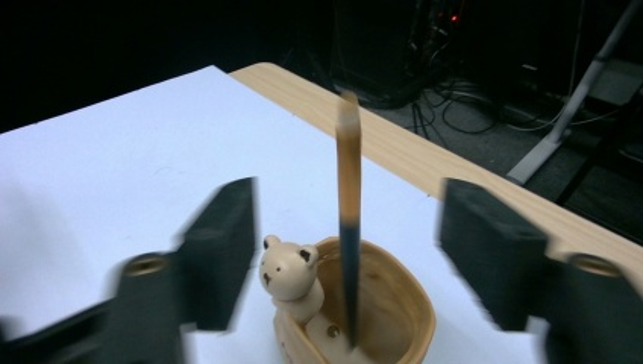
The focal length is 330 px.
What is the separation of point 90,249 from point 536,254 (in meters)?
0.32

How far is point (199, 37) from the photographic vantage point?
3.851 ft

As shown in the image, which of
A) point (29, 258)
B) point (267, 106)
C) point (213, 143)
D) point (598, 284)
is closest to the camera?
point (598, 284)

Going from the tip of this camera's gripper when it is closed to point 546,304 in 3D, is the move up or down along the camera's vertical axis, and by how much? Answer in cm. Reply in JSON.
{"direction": "down", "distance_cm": 1.8}

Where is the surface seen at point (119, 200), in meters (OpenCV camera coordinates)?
(-0.192, 0.019, 0.311)

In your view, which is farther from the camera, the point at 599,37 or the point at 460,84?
the point at 460,84

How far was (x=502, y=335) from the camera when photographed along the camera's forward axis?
22.0 cm

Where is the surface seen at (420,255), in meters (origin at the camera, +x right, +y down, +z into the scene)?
(0.081, 0.060, 0.268)

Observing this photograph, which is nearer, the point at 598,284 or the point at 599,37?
the point at 598,284

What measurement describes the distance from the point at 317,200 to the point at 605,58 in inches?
54.06

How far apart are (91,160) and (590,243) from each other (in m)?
0.50

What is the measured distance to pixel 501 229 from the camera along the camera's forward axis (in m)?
0.07

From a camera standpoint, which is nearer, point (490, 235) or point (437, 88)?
point (490, 235)

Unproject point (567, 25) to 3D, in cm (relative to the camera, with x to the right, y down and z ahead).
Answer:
(109.5, -69.4, 145.0)

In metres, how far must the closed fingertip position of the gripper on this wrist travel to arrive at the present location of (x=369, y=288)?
0.11

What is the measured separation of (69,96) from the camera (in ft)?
3.10

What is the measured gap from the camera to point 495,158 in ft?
4.60

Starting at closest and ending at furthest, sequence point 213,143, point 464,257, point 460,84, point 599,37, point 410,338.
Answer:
point 464,257 → point 410,338 → point 213,143 → point 599,37 → point 460,84

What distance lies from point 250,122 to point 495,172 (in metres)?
1.23

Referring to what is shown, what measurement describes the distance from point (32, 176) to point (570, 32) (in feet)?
6.27

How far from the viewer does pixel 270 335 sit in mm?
221

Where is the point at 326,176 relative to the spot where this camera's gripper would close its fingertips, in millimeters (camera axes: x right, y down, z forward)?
(-3, -11, 226)

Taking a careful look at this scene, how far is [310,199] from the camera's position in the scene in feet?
1.03

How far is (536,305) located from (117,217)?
32.4 cm

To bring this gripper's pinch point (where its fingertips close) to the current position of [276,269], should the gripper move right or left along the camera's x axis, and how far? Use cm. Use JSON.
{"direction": "left", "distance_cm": 2.8}

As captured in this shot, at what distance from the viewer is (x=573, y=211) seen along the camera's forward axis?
3.854 feet

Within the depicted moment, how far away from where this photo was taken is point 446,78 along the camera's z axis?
73.82 inches
